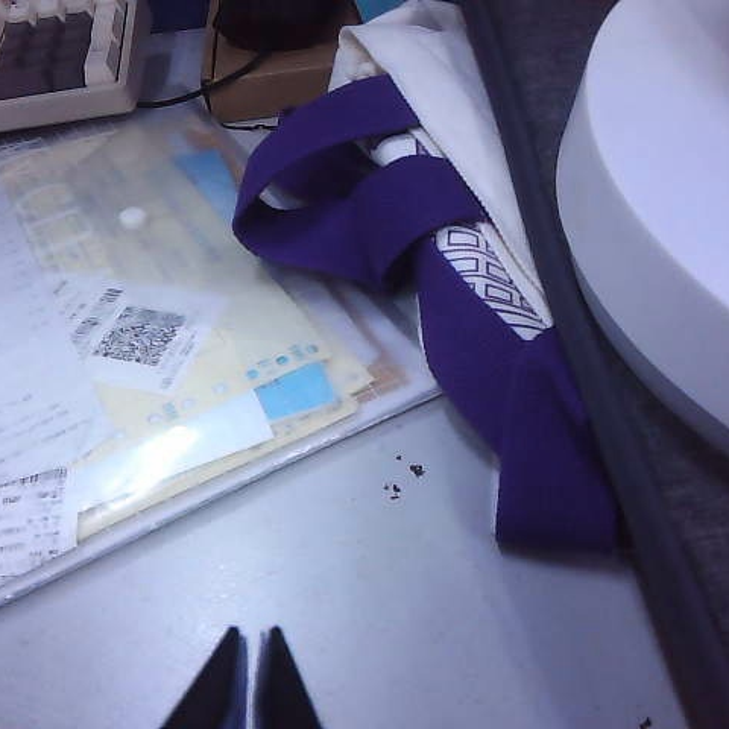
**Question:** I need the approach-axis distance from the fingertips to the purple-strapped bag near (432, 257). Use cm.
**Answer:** Around 16 centimetres

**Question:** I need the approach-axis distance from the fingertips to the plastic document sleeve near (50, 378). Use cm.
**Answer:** Around 16 centimetres

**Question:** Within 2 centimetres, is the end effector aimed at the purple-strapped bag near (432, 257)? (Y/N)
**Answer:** N

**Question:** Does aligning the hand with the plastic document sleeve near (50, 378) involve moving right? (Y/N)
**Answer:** N

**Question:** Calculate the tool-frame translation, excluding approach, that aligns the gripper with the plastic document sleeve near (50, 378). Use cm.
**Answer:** Left: 10 centimetres, down: 6 centimetres

